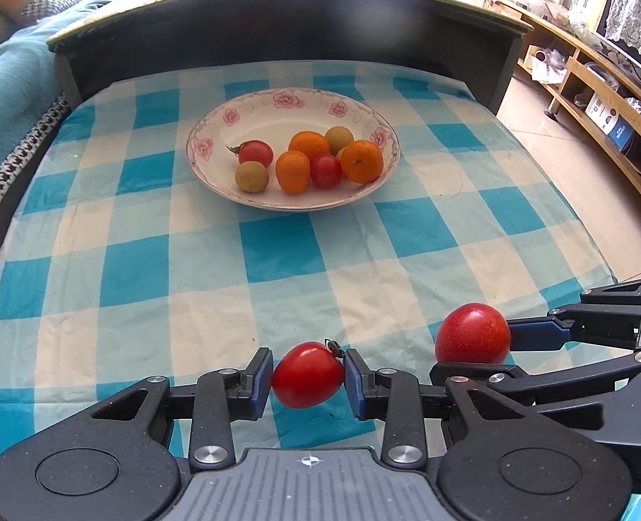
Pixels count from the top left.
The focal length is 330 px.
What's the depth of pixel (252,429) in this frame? 16.4 cm
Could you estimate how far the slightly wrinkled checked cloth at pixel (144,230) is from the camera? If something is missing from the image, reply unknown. 23.5 cm
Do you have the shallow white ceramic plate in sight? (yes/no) yes
